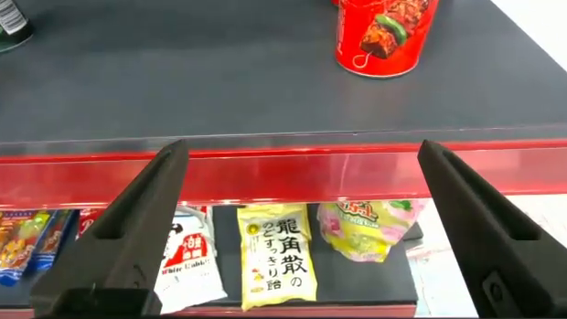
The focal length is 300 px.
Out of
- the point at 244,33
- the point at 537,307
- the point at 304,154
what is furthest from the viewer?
the point at 244,33

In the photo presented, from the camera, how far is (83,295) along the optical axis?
0.060 metres

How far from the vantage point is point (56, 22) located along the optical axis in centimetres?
31.1

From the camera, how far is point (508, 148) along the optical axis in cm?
19.1

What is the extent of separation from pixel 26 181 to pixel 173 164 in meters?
0.174

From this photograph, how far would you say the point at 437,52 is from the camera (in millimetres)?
247

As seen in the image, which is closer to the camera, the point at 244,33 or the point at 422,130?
the point at 422,130

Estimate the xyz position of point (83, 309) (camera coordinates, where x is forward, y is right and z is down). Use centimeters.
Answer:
(5.8, -4.0, 3.0)

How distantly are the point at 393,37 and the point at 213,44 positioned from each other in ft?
0.506

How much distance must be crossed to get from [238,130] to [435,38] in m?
0.193

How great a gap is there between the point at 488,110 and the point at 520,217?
0.154 metres

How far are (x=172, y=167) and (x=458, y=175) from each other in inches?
3.77

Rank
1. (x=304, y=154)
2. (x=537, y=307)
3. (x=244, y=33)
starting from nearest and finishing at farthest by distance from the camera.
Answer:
(x=537, y=307) → (x=304, y=154) → (x=244, y=33)

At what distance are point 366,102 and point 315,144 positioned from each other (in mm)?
50

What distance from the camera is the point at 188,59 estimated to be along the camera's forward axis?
255 mm

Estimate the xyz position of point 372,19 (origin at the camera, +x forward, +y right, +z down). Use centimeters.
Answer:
(19.2, 5.7, -9.0)

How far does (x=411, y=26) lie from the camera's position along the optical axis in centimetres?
19.4

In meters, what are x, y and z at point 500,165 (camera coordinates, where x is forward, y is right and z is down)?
(0.197, 0.142, 0.004)

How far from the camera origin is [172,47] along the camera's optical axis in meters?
0.266

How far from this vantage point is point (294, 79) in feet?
0.756

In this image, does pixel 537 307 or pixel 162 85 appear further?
pixel 162 85

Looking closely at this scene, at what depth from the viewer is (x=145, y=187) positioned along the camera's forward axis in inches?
3.59
